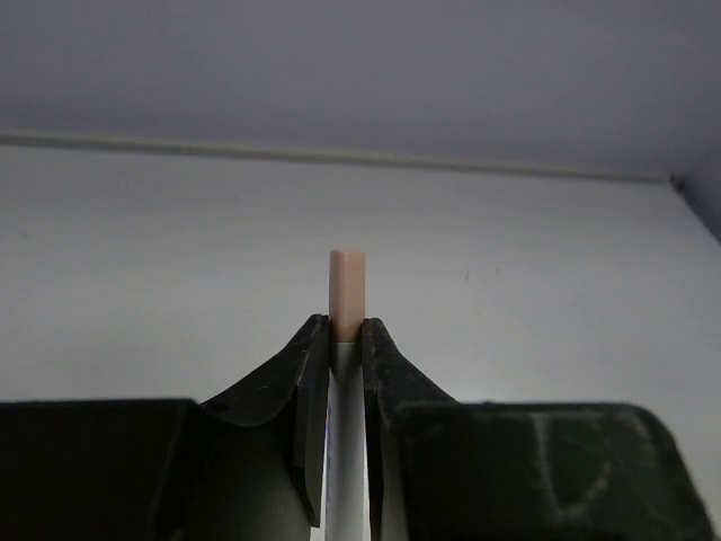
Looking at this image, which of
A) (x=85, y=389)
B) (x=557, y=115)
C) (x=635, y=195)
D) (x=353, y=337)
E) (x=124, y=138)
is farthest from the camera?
(x=635, y=195)

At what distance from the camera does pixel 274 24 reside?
475 mm

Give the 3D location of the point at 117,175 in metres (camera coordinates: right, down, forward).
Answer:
(-0.277, -0.114, 0.492)

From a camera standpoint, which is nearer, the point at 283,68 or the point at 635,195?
the point at 283,68

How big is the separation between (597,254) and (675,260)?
0.127m

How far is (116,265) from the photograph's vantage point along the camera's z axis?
42.0 centimetres

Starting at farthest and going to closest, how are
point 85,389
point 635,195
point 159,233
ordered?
point 635,195 → point 159,233 → point 85,389

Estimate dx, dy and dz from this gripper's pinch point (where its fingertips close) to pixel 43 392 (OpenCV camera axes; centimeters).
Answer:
(-24.2, 7.3, 18.8)

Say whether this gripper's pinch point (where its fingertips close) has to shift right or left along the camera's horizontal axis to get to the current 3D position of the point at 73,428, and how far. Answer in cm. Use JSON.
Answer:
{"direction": "left", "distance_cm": 1.6}

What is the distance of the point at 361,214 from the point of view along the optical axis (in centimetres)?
53.3

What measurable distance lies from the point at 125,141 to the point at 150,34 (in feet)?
0.483

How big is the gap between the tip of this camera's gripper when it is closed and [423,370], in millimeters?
286

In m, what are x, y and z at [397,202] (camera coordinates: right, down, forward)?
(0.042, -0.095, 0.560)

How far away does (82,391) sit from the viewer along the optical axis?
0.344 meters

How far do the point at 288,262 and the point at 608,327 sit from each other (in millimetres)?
371

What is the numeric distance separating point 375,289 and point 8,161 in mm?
420

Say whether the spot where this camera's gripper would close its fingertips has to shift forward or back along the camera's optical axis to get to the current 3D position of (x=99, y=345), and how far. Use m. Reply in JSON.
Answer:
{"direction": "forward", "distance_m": 0.220}

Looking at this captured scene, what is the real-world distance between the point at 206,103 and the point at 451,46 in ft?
1.002

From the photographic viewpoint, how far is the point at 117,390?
350 millimetres

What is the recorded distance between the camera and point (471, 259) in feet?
1.722

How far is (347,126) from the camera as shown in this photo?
601mm

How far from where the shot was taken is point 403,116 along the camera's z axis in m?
0.599

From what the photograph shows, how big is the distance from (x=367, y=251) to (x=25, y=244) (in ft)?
1.105

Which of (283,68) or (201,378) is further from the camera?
(283,68)

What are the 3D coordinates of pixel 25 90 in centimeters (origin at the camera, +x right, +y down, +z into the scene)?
(-37.9, -20.9, 48.9)

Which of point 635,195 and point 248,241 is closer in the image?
point 248,241

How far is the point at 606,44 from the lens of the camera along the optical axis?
55.3 centimetres
